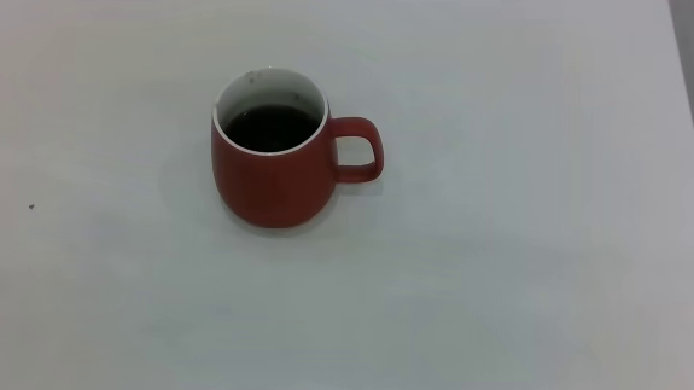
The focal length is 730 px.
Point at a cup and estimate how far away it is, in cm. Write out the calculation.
Pixel: (274, 164)
Edges: (245, 75), (325, 205)
Span in pixels = sqrt((325 - 245)**2 + (205 - 75)**2) = 153 px
True span ~ 11.2 cm
Distance = focal length * true span / span in pixels = 730 * 11.2 / 153 = 53.4 cm
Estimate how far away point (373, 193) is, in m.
0.586
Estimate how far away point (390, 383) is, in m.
0.509
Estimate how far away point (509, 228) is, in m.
0.571
